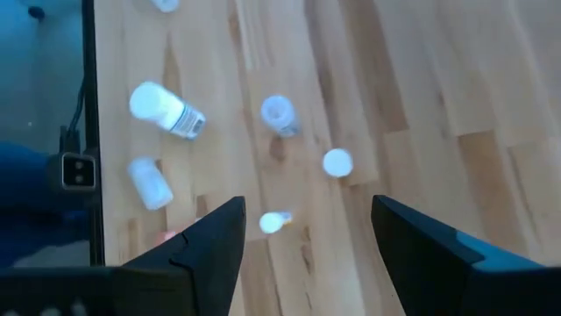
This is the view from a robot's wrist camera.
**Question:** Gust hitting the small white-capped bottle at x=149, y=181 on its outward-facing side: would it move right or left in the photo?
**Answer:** right

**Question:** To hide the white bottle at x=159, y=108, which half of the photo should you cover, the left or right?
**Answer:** left

